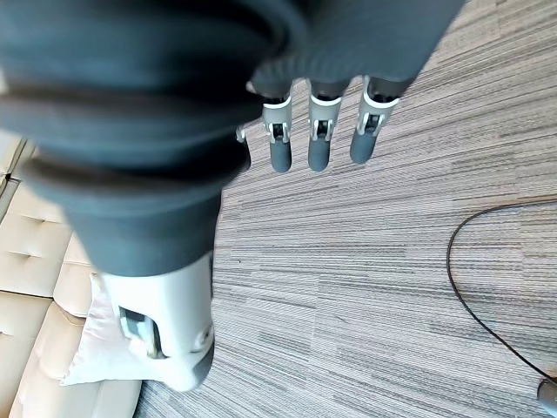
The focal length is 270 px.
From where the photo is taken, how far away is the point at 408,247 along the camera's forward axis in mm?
694

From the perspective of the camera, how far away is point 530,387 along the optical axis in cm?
48.1

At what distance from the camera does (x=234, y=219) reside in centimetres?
122.3

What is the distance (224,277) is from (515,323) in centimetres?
89.6

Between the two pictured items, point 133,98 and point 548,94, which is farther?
point 548,94

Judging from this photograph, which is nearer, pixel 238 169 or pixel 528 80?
pixel 238 169

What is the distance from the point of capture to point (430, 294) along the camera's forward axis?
636 mm

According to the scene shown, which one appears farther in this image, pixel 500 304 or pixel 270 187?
pixel 270 187

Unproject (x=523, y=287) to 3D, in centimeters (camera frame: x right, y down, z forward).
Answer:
(50.0, 12.4, 53.0)

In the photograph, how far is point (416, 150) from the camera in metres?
0.75

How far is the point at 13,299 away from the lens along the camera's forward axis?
1.43 metres

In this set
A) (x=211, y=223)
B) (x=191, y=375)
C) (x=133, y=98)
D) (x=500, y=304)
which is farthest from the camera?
(x=500, y=304)

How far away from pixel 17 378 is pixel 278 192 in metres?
1.59

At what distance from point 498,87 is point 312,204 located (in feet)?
1.80

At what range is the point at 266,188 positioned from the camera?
1133mm

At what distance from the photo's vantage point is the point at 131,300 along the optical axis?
65 mm

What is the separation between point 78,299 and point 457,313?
1296 mm

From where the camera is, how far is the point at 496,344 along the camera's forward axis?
53.3 cm

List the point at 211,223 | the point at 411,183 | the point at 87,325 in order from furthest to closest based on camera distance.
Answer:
the point at 87,325 > the point at 411,183 > the point at 211,223

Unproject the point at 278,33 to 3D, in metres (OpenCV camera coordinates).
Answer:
(0.003, -0.039, 0.057)

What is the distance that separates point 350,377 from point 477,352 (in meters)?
0.29

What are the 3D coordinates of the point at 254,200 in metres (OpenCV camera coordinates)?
(-0.042, -0.095, 1.167)

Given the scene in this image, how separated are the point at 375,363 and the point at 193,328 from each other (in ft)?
2.38
